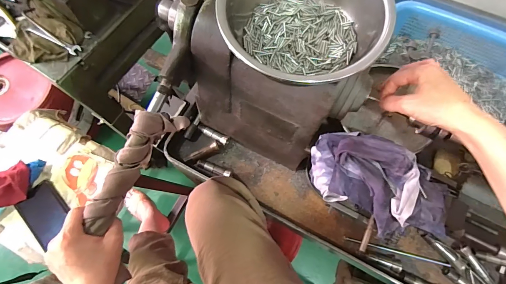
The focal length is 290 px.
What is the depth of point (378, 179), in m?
0.324
